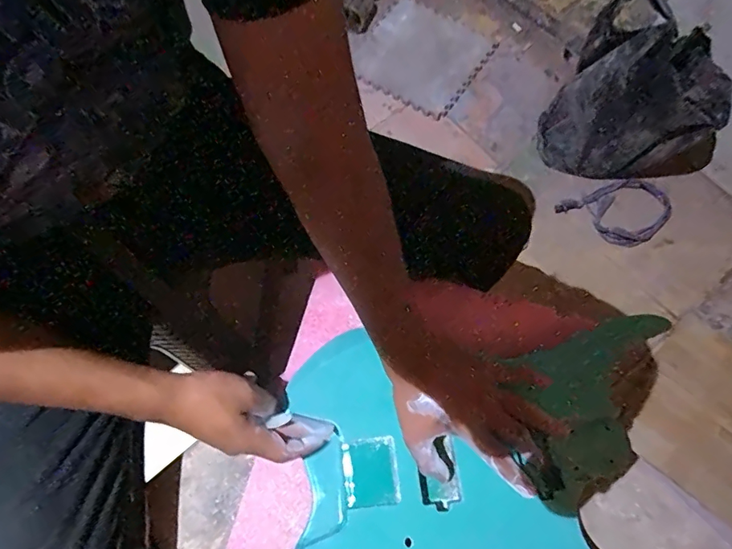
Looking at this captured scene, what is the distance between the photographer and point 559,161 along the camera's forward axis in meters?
1.099

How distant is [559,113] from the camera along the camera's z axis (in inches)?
41.64

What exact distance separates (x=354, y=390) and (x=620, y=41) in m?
0.816

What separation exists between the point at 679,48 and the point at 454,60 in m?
0.532

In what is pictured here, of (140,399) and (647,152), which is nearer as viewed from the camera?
(140,399)

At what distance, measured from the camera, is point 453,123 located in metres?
1.194

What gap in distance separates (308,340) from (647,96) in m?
0.784

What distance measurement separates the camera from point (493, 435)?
433mm

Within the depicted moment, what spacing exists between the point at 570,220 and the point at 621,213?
102 millimetres

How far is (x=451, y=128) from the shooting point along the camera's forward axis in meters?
1.189

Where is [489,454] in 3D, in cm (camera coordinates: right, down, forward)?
(11.5, 17.0, 42.3)

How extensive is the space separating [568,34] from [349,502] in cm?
123.7

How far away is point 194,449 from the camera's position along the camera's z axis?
0.507 metres

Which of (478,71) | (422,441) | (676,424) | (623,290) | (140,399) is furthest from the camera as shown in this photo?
(478,71)

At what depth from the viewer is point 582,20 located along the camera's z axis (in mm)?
1262

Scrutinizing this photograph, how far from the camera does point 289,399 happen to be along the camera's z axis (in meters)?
0.472

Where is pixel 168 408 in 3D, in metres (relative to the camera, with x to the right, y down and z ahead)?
(-0.172, 0.118, 0.394)

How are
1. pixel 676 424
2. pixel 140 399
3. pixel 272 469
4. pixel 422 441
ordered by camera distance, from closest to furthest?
1. pixel 140 399
2. pixel 422 441
3. pixel 272 469
4. pixel 676 424

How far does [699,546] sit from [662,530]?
3.5 centimetres

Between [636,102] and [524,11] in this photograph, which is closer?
[636,102]

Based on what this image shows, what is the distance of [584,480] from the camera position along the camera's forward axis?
0.439m

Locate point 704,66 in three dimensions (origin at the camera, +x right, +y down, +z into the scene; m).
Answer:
(0.554, -0.336, 0.801)

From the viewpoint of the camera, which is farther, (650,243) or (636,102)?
(650,243)
